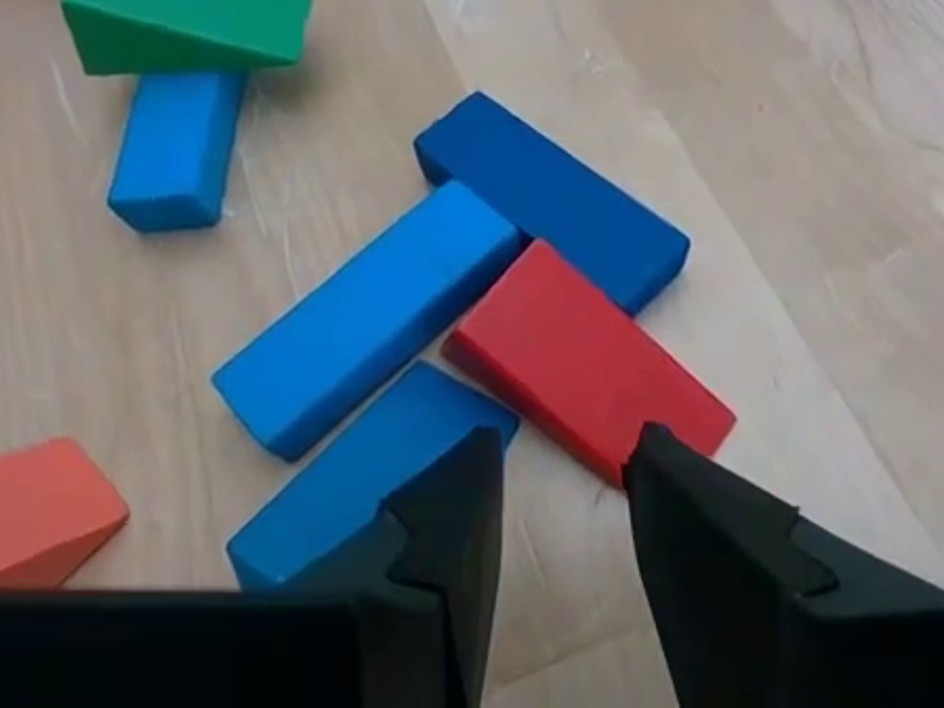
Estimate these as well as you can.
The blue block at pixel 394,297 wider than 5cm? Answer: Nope
Pick the green block at pixel 171,13 as your reference: is the blue block at pixel 394,297 to the left or to the right in the frame? Answer: Right
Relative to the green block at pixel 171,13, is the red block at pixel 543,341 on the left or the right in the image? Answer: Right
Quick one: in the image, is the red block at pixel 543,341 down or up from the green block at pixel 171,13? Answer: Down
With respect to the picture, does the blue block at pixel 394,297 head down or up to reach the green block at pixel 171,13? Answer: Up
